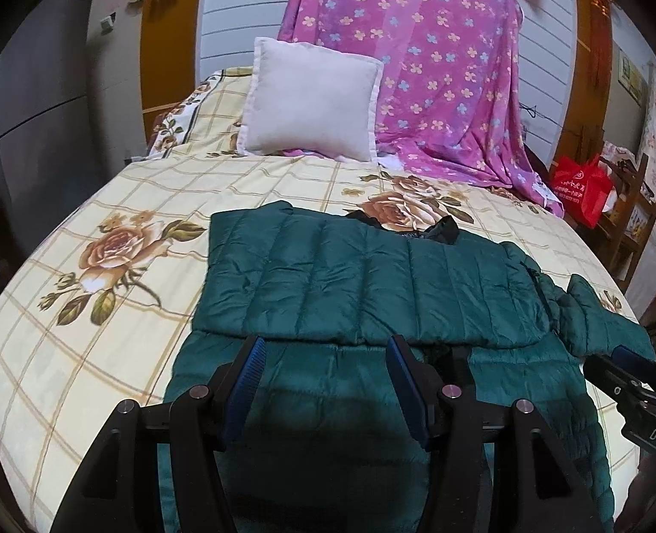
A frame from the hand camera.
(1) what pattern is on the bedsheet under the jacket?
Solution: It has big brown-pink roses with leaves over a checked line pattern on cream.
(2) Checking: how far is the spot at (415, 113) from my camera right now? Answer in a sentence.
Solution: The image puts the spot at (415, 113) at a depth of 78.8 cm.
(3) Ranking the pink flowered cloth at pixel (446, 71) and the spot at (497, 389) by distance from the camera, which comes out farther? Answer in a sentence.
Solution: Ranking the pink flowered cloth at pixel (446, 71) and the spot at (497, 389) by depth, the farther comes out as the pink flowered cloth at pixel (446, 71).
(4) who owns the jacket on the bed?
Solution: Can't tell who owns it from a photo.
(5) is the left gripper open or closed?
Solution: It's open, with a clear gap between its two blue-tipped fingers.
